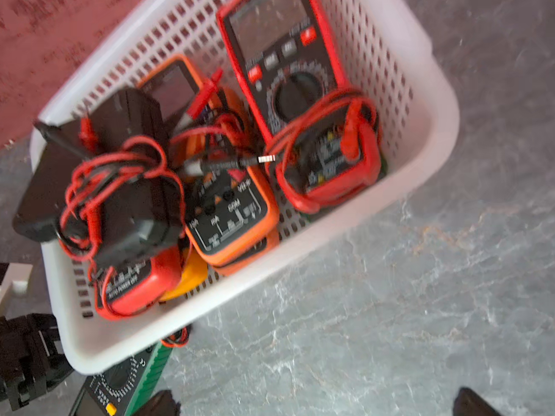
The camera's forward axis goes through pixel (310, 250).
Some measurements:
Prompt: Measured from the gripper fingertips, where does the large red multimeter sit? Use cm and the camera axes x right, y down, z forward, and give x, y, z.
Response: (-2.5, -20.0, 11.9)

